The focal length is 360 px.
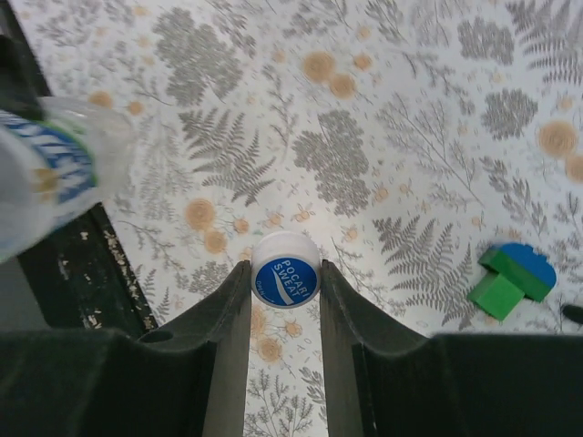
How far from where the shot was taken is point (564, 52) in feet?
1.327

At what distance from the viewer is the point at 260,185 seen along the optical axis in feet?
1.463

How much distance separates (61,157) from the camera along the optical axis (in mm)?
159

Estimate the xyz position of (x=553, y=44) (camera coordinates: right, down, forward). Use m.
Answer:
(0.301, -0.205, 0.407)

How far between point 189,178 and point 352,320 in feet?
1.350

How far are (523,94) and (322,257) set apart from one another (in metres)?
0.299

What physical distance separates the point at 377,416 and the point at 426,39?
47.5cm

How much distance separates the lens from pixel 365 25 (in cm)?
44.2

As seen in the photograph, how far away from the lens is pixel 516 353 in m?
0.033

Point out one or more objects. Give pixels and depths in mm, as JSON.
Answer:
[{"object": "cap", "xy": [285, 269], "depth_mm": 141}]

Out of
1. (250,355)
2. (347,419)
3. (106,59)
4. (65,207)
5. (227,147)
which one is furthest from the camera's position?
(106,59)

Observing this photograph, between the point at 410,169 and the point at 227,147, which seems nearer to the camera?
the point at 410,169

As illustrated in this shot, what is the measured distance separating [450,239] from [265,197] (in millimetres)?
223

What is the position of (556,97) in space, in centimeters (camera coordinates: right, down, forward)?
(30.0, -14.2, 40.2)

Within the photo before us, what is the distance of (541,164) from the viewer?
0.399m

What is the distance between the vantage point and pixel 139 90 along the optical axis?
48.2 cm

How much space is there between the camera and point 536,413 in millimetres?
30

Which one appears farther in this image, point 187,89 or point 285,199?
point 187,89
